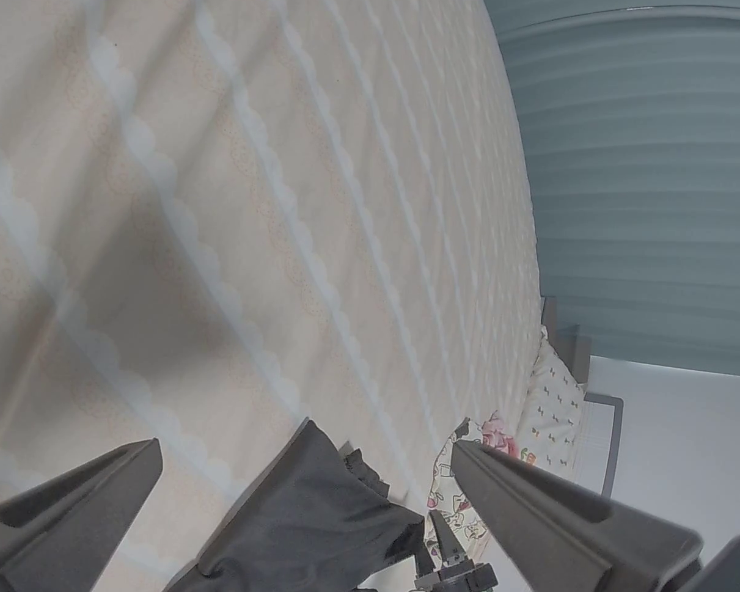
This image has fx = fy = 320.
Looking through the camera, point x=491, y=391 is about 0.74 metres away.
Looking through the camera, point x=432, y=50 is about 0.41 metres away.
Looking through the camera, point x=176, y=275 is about 0.15 metres away.
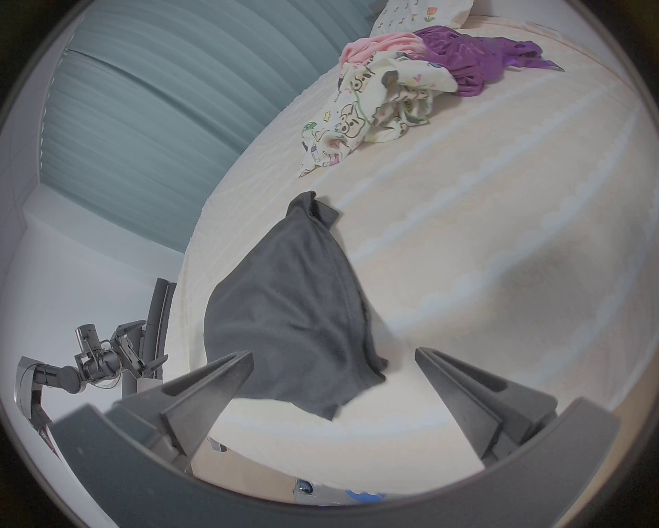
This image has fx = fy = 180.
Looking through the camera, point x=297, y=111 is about 0.59 metres away.
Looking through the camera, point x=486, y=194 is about 0.11 metres away.
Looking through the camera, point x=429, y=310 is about 0.12 metres away.
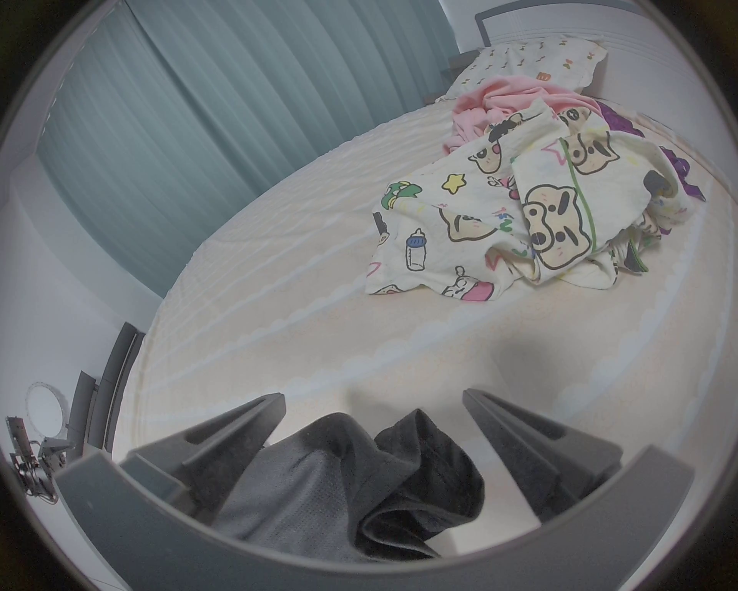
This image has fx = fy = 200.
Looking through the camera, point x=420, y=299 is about 0.15 metres away.
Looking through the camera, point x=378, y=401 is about 0.12 metres away.
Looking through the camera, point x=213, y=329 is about 0.28 metres away.
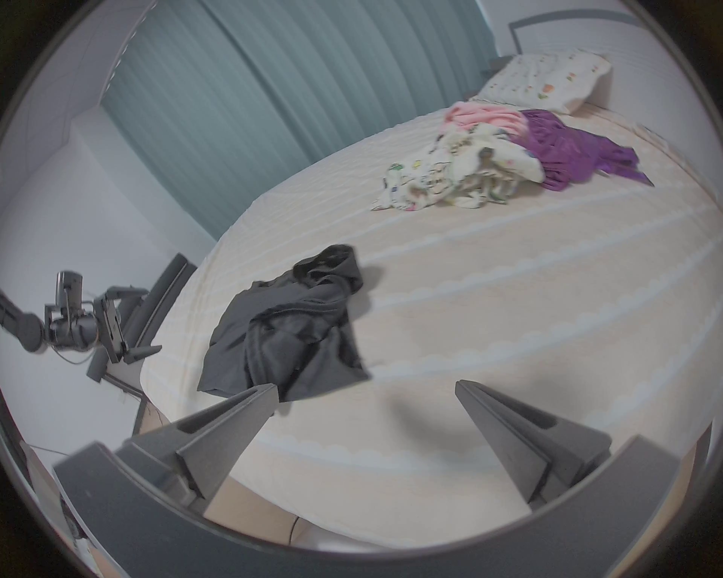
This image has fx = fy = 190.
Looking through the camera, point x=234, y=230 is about 0.96 metres away.
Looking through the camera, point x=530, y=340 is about 0.13 metres away.
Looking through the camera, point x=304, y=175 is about 1.00 metres away.
